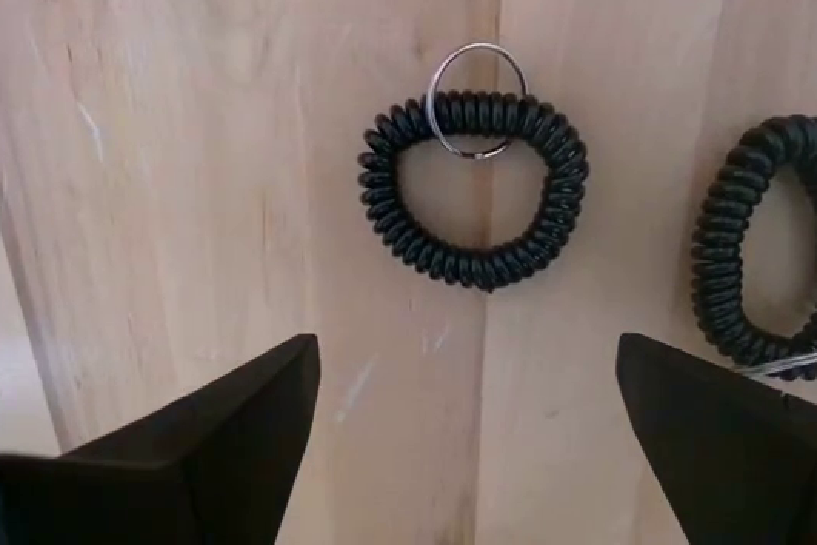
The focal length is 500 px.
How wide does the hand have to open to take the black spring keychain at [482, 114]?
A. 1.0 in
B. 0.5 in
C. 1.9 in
C
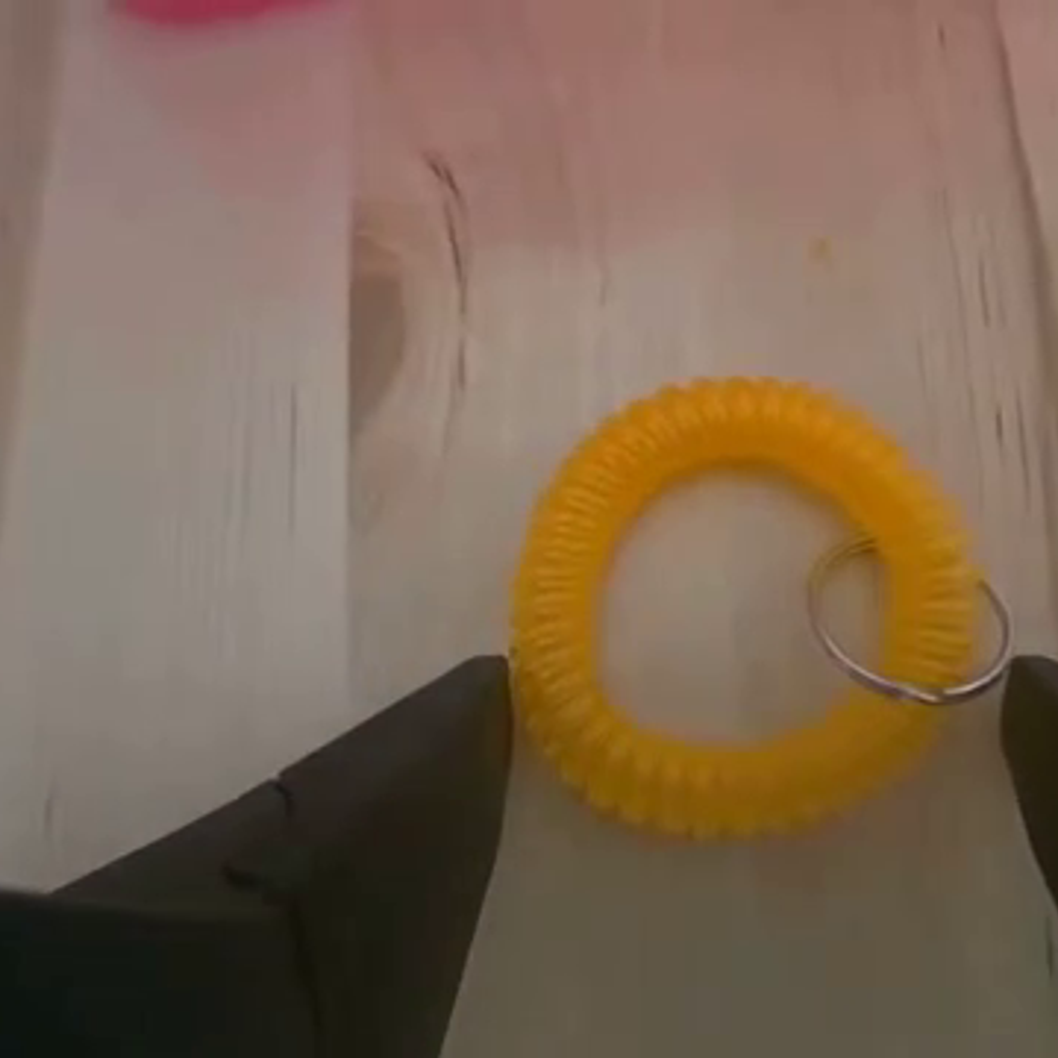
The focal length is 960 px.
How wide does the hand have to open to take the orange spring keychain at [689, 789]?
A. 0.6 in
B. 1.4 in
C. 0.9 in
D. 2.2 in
D
